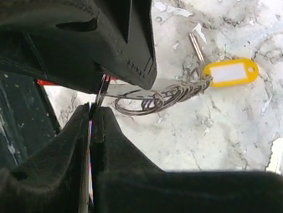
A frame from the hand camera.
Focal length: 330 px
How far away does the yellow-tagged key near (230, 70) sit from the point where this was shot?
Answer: Estimated at 30.1cm.
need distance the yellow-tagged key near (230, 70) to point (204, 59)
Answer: About 2.5cm.
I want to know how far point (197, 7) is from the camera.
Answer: It's about 30.4cm away.
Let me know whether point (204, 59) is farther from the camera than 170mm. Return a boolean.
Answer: true
